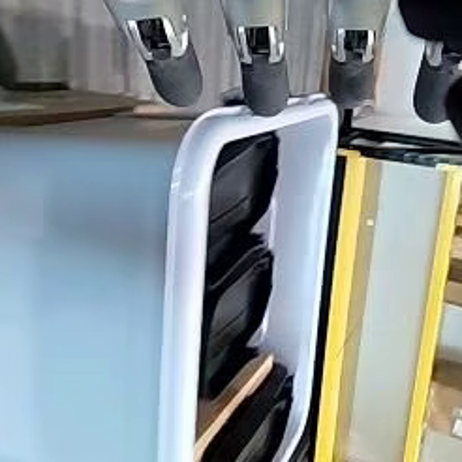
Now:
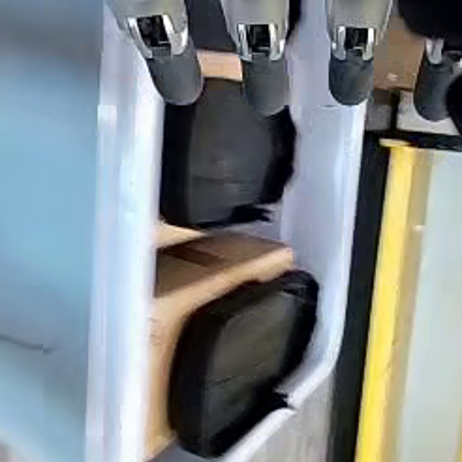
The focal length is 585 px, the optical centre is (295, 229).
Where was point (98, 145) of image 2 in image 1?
[160, 371]
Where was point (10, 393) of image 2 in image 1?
out of view
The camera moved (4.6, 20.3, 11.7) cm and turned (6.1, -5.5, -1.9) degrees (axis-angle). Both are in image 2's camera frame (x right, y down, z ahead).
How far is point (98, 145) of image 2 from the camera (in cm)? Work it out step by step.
Match in image 1: (160, 371)
Lens distortion: small
With the camera's turn undone = (160, 371) rotated by (-6.1, 5.5, 1.9) degrees = (209, 432)
Shift in y = 432 - 145 = 287 px
Pixels from centre = 432 - 229 = 203 px
Depth = (focal length * move down - pixels from centre * move ahead) / shift = (585 * 20.3 - 203 * 11.7) / 287 = (11875.5 - 2375.1) / 287 = 9500.4 / 287 = 33.1 cm
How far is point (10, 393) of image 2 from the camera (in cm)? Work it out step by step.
Match in image 1: out of view, so can't triangulate
Depth ~ 40.7 cm
